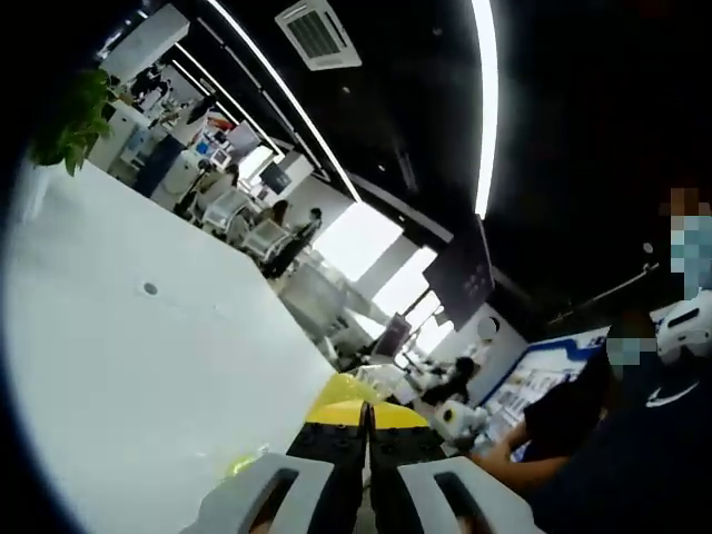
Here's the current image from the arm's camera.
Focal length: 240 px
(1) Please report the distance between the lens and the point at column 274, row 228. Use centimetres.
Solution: 298.7cm
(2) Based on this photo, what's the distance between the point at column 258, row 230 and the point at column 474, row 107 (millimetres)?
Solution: 2960mm
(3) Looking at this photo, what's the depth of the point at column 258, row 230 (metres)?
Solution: 2.863m
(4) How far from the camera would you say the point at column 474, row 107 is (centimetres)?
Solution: 155.3cm
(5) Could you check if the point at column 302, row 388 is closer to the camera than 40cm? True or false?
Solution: False
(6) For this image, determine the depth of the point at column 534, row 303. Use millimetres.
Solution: 3389mm
